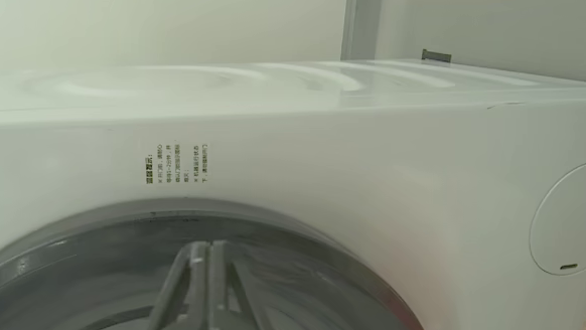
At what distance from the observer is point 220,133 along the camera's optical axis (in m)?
0.385

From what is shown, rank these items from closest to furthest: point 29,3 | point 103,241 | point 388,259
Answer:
point 103,241 < point 388,259 < point 29,3

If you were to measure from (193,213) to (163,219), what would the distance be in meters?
0.023

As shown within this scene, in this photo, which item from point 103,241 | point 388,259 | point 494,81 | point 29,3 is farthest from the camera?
point 29,3

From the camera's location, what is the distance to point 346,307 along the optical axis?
1.339 ft

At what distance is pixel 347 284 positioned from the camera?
403mm

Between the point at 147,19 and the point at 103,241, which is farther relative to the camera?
the point at 147,19

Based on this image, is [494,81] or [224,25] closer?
[494,81]

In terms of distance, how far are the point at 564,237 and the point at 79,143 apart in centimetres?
42.8

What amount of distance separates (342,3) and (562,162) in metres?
0.622

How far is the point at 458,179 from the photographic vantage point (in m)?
0.442

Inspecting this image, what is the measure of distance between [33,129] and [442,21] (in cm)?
67.8

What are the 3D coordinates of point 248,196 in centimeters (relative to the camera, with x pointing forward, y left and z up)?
(39.6, 3.6, -2.5)

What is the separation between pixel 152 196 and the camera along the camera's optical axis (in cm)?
37.5

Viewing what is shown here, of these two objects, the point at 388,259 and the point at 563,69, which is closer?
the point at 388,259

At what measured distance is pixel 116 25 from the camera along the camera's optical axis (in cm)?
88.7

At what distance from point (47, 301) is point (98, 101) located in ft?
0.559

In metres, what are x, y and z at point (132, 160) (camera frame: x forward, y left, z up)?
(0.369, 0.120, 0.004)

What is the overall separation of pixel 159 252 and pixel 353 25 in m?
0.761

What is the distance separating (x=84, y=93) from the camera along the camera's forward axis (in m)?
0.457

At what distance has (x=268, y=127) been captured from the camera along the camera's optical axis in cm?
39.4

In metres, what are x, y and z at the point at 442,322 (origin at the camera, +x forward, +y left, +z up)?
(0.468, -0.139, -0.147)

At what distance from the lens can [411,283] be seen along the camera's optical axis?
0.450 metres
